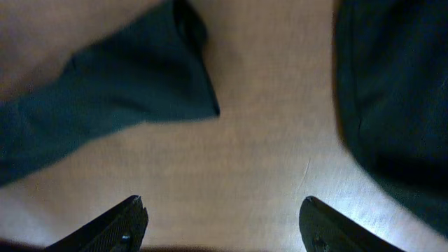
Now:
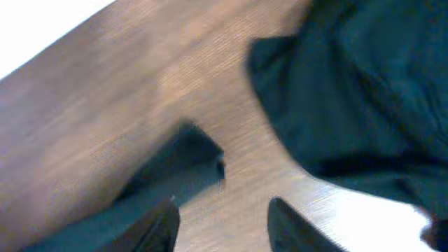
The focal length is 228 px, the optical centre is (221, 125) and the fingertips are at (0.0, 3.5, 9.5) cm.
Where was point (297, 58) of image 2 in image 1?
out of view
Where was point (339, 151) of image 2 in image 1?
[412, 151]
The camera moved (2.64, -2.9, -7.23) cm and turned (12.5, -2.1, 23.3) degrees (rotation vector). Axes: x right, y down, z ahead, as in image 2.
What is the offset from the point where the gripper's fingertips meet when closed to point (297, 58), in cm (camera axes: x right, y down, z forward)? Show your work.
In image 1: out of view, so can't triangulate
Depth ≈ 23.1 cm
Right of the camera = (x − centre x) × depth / focal length = (297 − 221) × 23.1 / 228 = 7.7 cm
Down from the camera = (y − centre y) × depth / focal length = (58 − 125) × 23.1 / 228 = -6.8 cm
Offset = (right, down, depth) − fingertips = (7.7, -6.8, 23.1) − (0.0, 3.5, 9.5) = (7.7, -10.3, 13.6) cm
Between the fingers? no
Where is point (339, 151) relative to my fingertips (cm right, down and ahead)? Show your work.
In image 1: (412, 151)
Lens distortion: small
Without the rotation = (412, 151) rotated by (-12.5, 2.1, -23.3) degrees = (433, 119)
Disparity in x = 433 − 339 = 94 px
Pixels from centre = 433 − 221 = 212 px
Depth = (focal length × move right − pixels from centre × move ahead) / disparity = (228 × 2.64 − 212 × (-7.23)) / 94 = (601.92 − (-1532.76)) / 94 = 2134.68 / 94 = 22.7 cm
Right of the camera = (x − centre x) × depth / focal length = (339 − 221) × 22.7 / 228 = 11.7 cm
Down from the camera = (y − centre y) × depth / focal length = (151 − 125) × 22.7 / 228 = 2.6 cm
Offset = (right, down, depth) − fingertips = (11.7, 2.6, 22.7) − (0.0, 3.5, 9.5) = (11.7, -0.9, 13.2) cm
Between the fingers? no
